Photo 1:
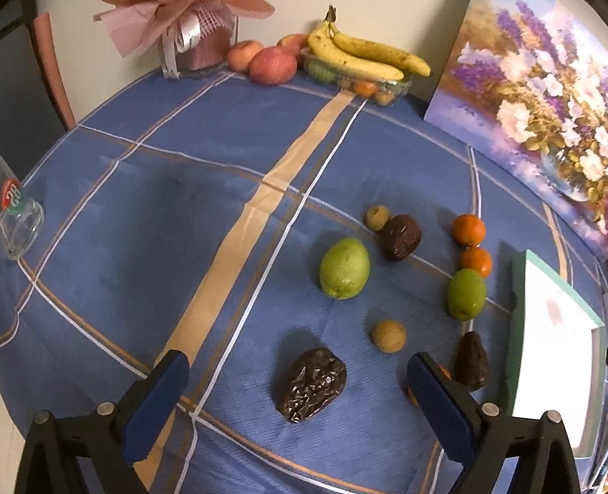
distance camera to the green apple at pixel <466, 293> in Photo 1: 19.6 cm
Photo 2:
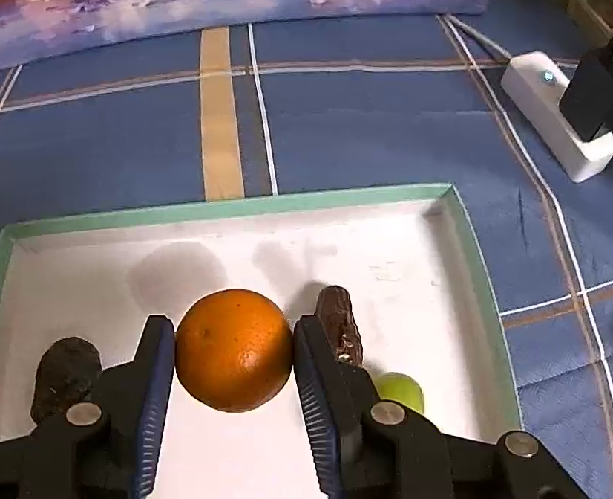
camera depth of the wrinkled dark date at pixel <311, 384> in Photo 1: 15.2 cm
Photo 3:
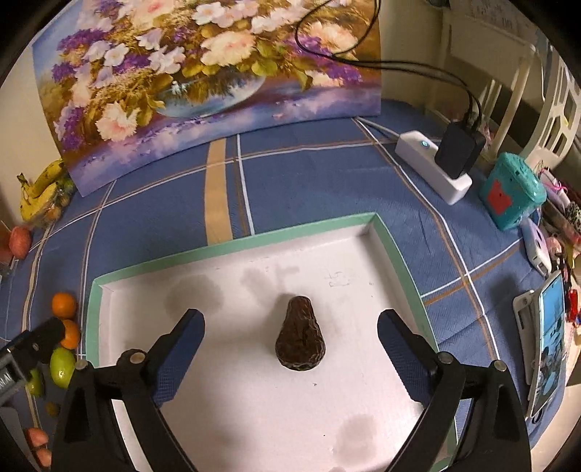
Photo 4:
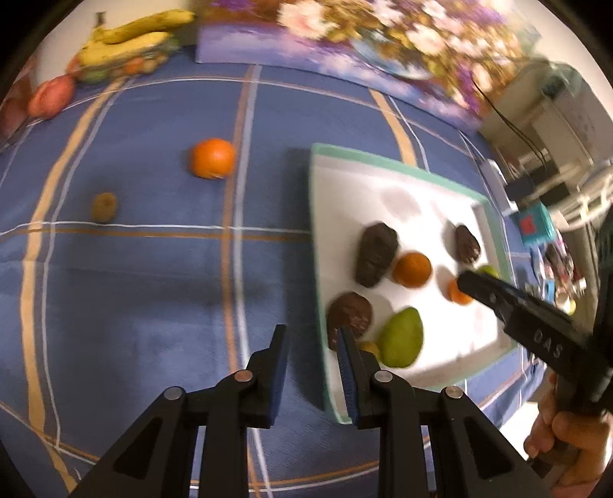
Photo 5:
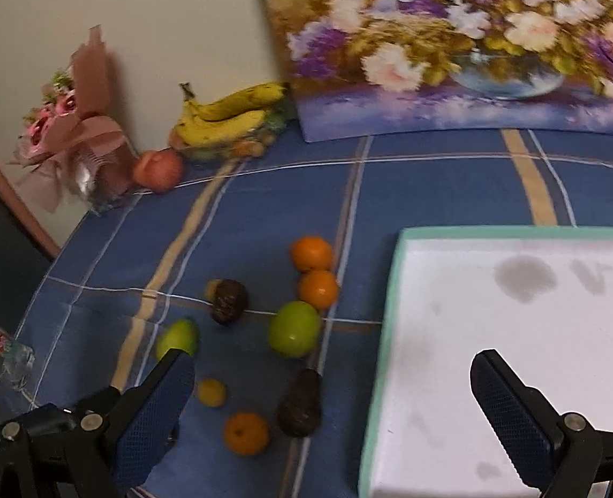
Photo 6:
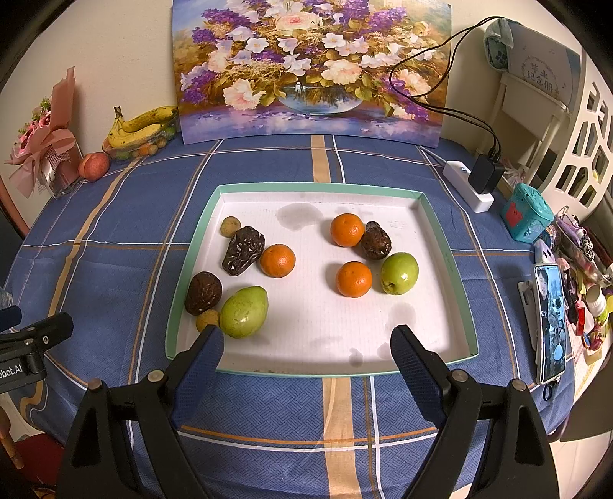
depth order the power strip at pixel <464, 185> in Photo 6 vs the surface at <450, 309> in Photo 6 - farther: The power strip at pixel <464, 185> in Photo 6
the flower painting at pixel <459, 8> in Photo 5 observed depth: 29.9 cm
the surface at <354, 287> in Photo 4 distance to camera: 19.6 cm
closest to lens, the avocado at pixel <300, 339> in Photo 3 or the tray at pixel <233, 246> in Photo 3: The avocado
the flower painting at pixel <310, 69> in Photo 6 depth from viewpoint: 34.2 cm
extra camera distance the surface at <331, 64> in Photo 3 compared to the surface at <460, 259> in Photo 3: 6.3 cm
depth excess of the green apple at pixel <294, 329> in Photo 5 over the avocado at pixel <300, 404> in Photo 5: 4.0 cm
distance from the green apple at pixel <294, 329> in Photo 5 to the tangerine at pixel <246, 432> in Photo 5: 8.9 cm
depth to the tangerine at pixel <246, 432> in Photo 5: 21.0 cm
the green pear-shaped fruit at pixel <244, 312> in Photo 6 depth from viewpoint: 19.0 cm
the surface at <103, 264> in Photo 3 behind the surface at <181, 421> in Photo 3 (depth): 7.9 cm
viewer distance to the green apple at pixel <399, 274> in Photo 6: 21.2 cm
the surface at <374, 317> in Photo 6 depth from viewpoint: 22.4 cm
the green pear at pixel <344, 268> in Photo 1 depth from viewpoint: 18.9 cm
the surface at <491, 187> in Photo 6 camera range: 29.9 cm
